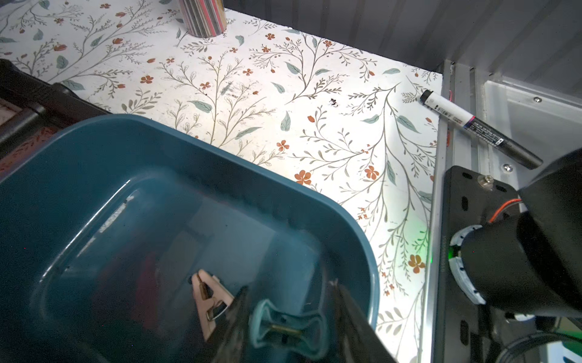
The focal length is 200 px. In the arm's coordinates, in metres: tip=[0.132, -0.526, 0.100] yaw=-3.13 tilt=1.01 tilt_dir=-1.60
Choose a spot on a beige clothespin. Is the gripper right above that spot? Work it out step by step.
Beige clothespin: at (209, 304)
Where the gripper would land: (285, 303)
Error right in the image ≈ -0.056 m
Error up in the image ≈ -0.001 m
Image right, in the arm's axes = (cos(yaw), sin(yaw)) = (cos(-3.13), sin(-3.13)) = (-1.000, -0.012)
Image up, in the arm's axes = (-sin(yaw), cos(yaw)) = (0.012, -1.000)
Move = error right · image right + error up · image up = -0.056 · (-1.000, -0.012) + (-0.001) · (0.012, -1.000) = (0.056, 0.002) m
New position = tip + move = (0.132, -0.526) + (0.056, 0.002) = (0.188, -0.524) m
Distance to move = √(0.056² + 0.002²) = 0.056 m
Lined up (within 0.02 m)? 0.056 ≥ 0.02, so no
